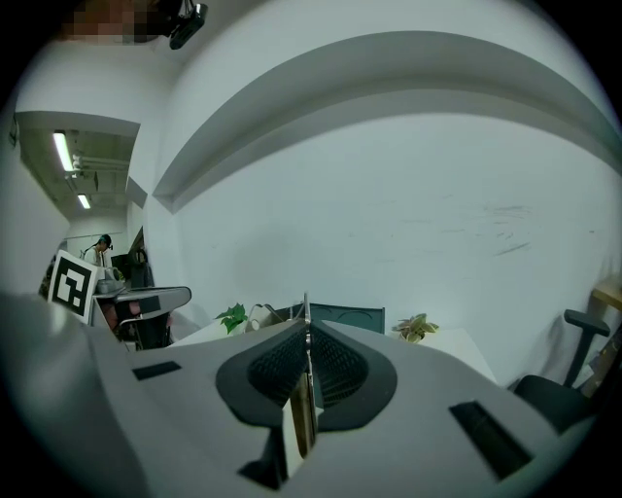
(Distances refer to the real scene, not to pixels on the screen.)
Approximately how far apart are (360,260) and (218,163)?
2.389 ft

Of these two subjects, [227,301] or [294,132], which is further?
[227,301]

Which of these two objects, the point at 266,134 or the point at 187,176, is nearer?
the point at 266,134

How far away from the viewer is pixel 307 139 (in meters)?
0.380

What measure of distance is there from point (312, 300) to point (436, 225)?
0.394m

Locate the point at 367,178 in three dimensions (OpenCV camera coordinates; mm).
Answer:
(148, -173, 331)

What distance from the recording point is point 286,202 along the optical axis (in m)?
0.436

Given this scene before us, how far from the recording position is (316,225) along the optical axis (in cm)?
40.4

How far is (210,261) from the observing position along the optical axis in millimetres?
666

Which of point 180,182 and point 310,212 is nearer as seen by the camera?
point 310,212

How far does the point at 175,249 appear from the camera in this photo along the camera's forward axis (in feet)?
2.879

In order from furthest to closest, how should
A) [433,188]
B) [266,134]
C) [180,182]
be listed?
[180,182] > [266,134] > [433,188]

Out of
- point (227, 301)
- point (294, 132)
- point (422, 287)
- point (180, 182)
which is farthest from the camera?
point (180, 182)

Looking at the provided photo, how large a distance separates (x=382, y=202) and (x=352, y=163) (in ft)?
0.420

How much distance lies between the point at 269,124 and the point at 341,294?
0.619m

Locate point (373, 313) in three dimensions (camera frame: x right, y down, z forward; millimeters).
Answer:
(166, 168, 336)

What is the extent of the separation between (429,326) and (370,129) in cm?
49.2

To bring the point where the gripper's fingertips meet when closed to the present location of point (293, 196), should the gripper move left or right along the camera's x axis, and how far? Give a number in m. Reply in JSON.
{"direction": "left", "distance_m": 0.040}

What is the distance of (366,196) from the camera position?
339 mm

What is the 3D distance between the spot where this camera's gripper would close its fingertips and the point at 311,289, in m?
0.336

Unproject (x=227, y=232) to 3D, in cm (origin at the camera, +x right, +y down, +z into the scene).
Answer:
(-34.3, -6.3, 57.6)

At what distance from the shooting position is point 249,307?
0.575m

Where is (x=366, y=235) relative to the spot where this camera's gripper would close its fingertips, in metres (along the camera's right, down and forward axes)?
(0.153, -0.083, 0.245)

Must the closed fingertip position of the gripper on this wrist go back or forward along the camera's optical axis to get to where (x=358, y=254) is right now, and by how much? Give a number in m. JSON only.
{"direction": "forward", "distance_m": 0.259}

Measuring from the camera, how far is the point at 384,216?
12.90 inches

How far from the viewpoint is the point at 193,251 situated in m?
0.749

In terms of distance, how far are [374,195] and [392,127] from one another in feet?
0.628
